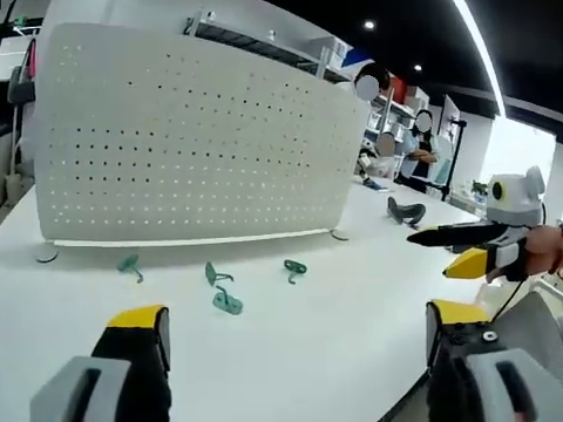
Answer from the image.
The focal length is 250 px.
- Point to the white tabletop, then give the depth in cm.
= (302, 362), 26 cm
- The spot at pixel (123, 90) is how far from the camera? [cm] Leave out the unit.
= 29
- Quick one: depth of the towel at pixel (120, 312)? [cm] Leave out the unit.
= no towel in this image
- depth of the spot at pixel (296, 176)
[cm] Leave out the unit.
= 54
